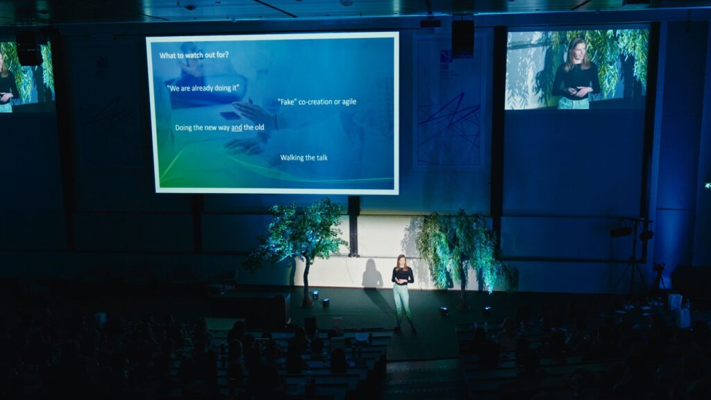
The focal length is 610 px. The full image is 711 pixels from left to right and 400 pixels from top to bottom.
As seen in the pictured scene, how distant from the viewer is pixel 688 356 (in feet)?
17.4

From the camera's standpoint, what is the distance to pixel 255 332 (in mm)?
10023

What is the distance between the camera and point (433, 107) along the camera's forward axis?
40.9 feet

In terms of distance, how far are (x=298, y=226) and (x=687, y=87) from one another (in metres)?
8.06

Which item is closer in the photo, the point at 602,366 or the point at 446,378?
the point at 602,366

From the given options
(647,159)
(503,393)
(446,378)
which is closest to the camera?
(503,393)

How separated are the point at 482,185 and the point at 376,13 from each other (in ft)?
13.7

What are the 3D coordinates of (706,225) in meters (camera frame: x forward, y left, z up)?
(12.07, -6.89, -0.50)

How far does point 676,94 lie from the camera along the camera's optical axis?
12094mm

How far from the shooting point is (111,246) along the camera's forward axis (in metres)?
13.9

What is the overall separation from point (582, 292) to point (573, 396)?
24.1 ft

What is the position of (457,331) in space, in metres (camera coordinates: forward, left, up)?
(8.82, -1.46, -1.89)

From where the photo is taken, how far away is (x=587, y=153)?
12.3 meters

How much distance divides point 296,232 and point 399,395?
15.0ft

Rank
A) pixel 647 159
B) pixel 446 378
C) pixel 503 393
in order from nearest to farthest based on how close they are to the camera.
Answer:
1. pixel 503 393
2. pixel 446 378
3. pixel 647 159

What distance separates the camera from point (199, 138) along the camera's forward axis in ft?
41.7

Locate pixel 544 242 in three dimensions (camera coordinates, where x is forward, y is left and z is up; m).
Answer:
(12.51, -3.85, -0.85)

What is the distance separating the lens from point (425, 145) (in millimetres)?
12594

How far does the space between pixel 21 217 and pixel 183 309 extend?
513cm

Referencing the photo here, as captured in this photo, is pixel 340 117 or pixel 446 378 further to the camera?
pixel 340 117

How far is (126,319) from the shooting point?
11.5 metres

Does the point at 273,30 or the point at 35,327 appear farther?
the point at 273,30

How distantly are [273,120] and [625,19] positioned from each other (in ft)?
23.3
